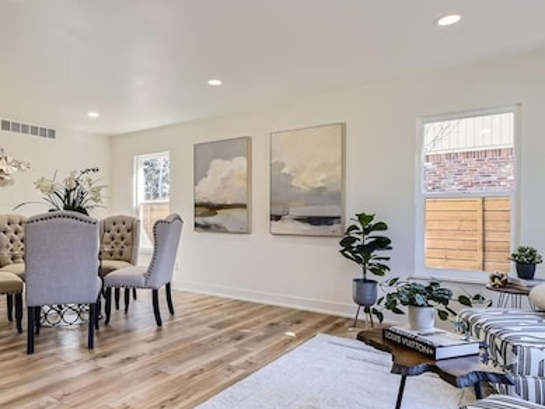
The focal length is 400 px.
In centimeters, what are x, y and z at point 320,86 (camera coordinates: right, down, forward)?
(47, -123, 431)

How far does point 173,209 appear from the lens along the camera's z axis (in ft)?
19.0

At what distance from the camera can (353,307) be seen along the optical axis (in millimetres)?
4283

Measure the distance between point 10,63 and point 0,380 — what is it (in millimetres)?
2652

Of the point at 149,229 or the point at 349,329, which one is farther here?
the point at 149,229

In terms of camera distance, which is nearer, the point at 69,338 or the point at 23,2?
the point at 23,2

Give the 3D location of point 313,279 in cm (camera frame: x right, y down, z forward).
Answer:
(43, 85, 457)

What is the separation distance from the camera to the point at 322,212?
14.7 feet

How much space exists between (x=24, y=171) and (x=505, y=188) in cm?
562

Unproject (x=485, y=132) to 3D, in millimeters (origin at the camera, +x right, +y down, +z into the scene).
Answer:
(1853, -630, 3829)

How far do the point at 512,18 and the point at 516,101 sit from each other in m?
0.88

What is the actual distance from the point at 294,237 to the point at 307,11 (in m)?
2.58

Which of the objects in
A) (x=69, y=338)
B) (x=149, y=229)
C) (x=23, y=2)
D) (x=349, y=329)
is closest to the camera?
(x=23, y=2)

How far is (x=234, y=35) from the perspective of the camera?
3.01 m

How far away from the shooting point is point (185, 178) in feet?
18.5

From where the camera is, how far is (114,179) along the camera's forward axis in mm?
6411

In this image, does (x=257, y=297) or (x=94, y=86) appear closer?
(x=94, y=86)

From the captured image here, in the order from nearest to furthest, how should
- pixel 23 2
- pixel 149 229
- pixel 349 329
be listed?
pixel 23 2 < pixel 349 329 < pixel 149 229

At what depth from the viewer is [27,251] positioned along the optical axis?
2785 millimetres

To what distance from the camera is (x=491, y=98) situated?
3765 millimetres

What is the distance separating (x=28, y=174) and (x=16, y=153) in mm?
322

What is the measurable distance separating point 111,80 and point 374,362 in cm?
345

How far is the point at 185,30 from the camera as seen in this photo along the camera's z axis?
287 centimetres
